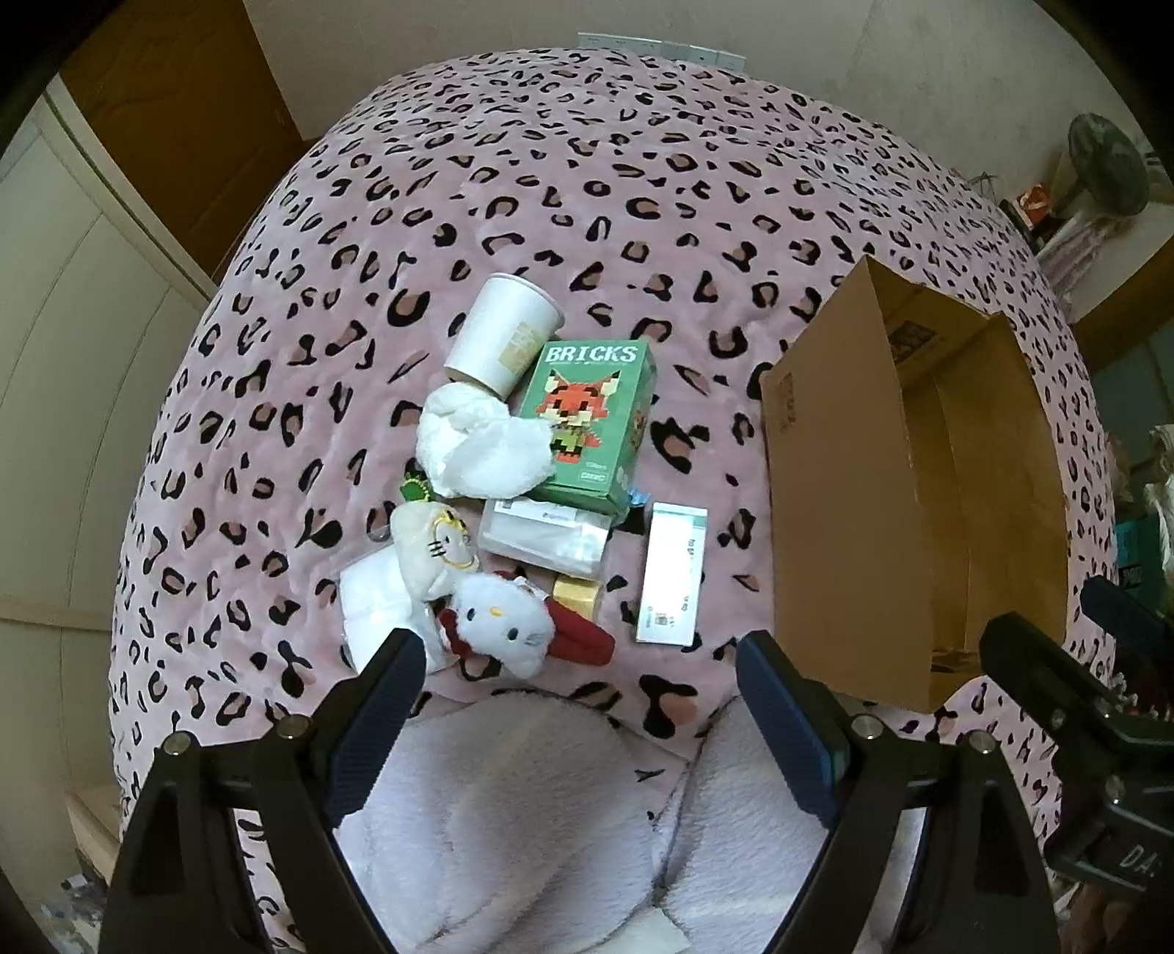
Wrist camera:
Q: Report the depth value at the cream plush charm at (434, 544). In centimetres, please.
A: 27.0cm or so.
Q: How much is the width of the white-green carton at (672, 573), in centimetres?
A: Maybe 3.8cm.
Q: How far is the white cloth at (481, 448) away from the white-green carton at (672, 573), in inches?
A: Somewhere around 5.6in.
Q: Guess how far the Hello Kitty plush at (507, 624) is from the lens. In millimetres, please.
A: The camera is 267mm from the Hello Kitty plush at (507, 624).
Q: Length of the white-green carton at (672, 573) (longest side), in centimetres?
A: Somewhere around 9.1cm.
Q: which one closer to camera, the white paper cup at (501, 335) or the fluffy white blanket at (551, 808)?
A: The fluffy white blanket, by the look of it.
